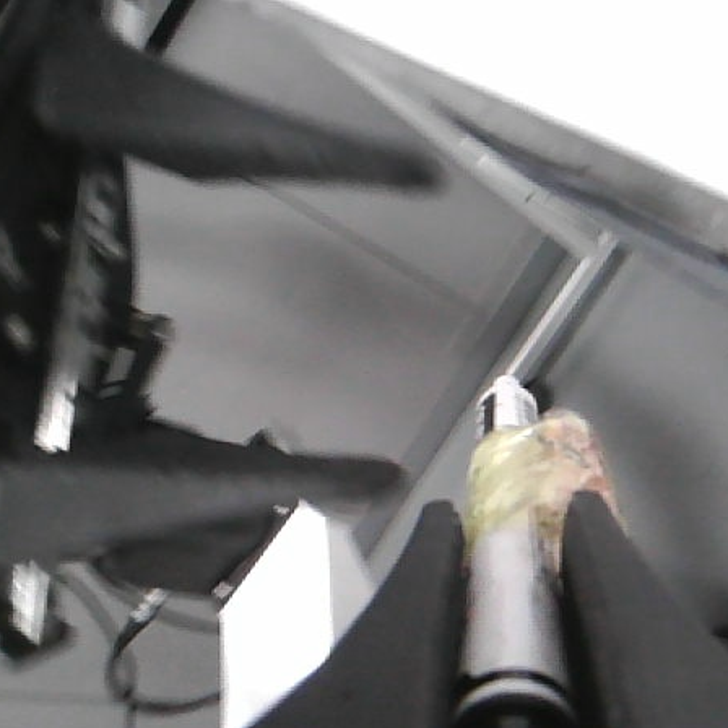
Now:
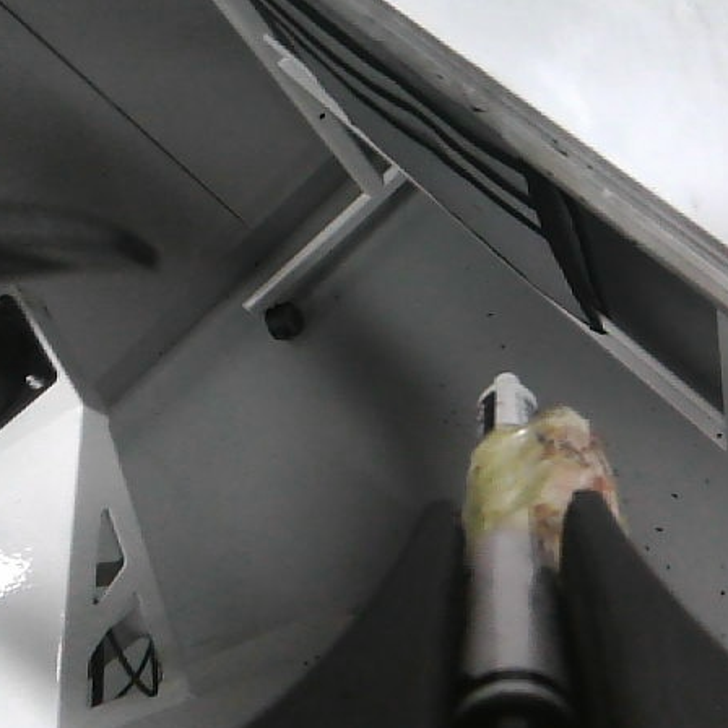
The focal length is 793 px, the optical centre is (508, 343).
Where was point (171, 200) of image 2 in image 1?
[415, 309]
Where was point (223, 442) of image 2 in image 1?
hidden
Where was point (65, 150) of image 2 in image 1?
[323, 287]
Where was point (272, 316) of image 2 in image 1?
hidden
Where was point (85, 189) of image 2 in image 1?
[345, 316]
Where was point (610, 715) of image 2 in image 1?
on the gripper
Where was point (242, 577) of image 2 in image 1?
hidden
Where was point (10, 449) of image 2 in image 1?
[276, 561]
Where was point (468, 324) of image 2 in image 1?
[711, 367]
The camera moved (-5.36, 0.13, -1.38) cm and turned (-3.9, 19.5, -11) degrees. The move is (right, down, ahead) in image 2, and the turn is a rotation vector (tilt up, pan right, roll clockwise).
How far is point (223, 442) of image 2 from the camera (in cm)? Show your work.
Match in image 1: hidden, so can't triangulate
Estimated depth ≈ 131.8 cm
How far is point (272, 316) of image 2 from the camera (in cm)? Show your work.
Match in image 1: hidden, so can't triangulate
Estimated depth ≈ 133.8 cm
